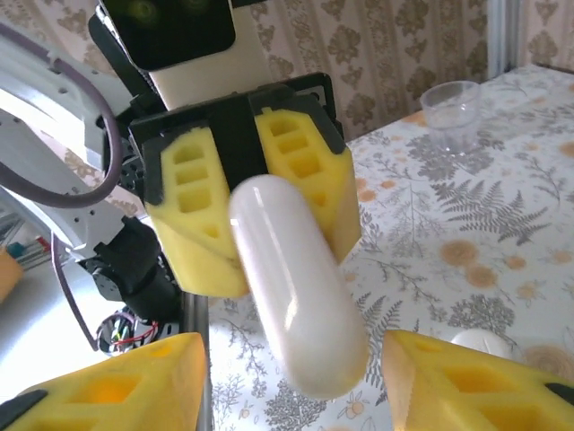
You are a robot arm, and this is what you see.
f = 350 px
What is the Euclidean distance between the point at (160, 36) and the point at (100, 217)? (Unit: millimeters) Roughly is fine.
332
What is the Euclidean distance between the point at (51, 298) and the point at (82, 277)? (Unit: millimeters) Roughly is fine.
63
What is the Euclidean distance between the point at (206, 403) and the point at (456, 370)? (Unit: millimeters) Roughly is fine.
371
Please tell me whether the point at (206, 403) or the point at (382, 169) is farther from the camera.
point at (382, 169)
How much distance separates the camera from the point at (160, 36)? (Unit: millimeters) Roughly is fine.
125
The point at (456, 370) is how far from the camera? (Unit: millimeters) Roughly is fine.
71
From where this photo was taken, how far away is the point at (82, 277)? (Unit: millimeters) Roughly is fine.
666
